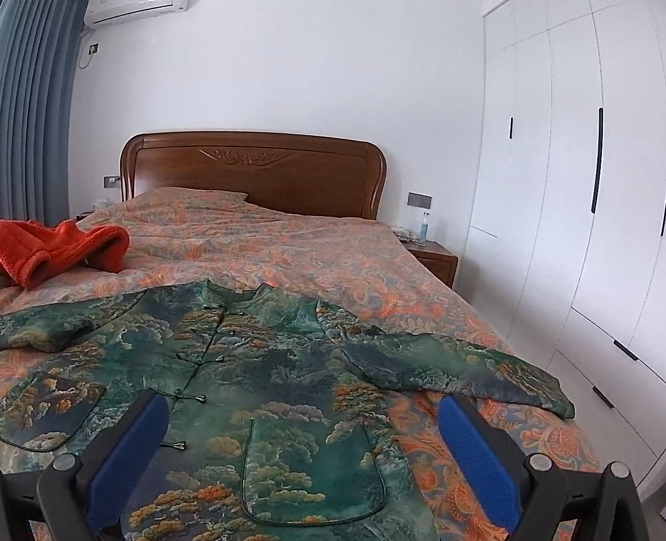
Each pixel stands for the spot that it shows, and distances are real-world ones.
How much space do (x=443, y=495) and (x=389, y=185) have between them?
207.0 centimetres

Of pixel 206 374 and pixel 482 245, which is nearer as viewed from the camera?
pixel 206 374

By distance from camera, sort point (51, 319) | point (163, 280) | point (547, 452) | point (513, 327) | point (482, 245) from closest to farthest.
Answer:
point (547, 452) < point (51, 319) < point (163, 280) < point (513, 327) < point (482, 245)

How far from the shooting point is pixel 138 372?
376mm

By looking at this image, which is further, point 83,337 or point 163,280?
point 163,280

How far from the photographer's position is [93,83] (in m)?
1.743

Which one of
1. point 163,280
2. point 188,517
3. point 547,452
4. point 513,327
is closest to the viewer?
point 188,517

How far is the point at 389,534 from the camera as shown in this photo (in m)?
0.203

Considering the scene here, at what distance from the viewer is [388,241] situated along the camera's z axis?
1523mm

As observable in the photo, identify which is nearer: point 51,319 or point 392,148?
point 51,319

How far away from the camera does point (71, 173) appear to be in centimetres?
194.4

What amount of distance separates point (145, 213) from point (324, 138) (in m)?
1.179

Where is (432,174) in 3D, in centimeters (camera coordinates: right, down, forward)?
(70.1, -67.0, 216.7)

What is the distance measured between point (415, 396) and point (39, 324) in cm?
65.9

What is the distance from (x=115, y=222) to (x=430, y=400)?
1.601 meters

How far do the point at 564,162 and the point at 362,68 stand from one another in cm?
140.3

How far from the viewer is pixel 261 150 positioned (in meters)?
1.960

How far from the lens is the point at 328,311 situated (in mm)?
641

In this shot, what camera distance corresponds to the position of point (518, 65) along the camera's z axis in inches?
61.05

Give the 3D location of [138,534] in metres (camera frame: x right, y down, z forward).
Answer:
(-0.150, 0.209, 0.162)

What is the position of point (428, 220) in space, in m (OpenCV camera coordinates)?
(0.674, -0.358, 2.248)

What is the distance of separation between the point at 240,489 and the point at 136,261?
0.835 meters

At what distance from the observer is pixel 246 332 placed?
549 mm
